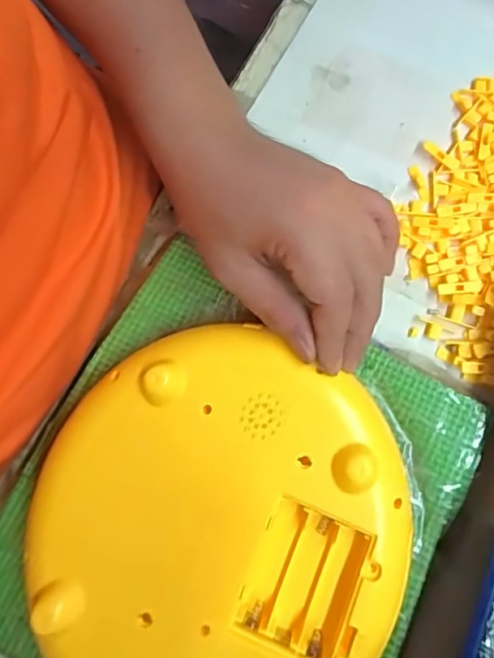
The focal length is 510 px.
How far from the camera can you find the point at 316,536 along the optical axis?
282 millimetres

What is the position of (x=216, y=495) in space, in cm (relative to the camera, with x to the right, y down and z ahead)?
(-1.0, 7.1, 28.0)

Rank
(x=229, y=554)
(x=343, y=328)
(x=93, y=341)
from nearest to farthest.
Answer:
(x=343, y=328) < (x=229, y=554) < (x=93, y=341)

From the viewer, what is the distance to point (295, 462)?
272 mm

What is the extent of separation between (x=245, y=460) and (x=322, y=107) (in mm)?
217

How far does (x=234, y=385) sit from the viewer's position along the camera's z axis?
0.908 feet

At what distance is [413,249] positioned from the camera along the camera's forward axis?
305mm

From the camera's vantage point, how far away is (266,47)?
0.329m

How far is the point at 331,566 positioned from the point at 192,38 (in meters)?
0.287

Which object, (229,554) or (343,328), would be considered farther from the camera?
(229,554)

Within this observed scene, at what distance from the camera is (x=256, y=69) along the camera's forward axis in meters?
0.330

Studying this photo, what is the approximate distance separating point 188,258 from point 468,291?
0.558 ft

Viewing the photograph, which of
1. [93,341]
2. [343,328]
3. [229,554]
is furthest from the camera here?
[93,341]

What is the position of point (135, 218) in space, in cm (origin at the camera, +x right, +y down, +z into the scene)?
(-6.8, -7.4, 33.6)

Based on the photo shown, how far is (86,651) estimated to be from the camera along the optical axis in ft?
0.954

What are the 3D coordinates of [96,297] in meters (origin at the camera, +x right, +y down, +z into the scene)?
(-0.084, -0.025, 0.327)

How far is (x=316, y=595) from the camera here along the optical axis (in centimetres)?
28.1

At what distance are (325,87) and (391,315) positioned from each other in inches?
6.29

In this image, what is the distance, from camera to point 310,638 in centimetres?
28.0

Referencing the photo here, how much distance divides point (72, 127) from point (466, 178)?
0.756ft

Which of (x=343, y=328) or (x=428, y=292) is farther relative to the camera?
(x=428, y=292)

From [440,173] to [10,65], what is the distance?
0.783ft
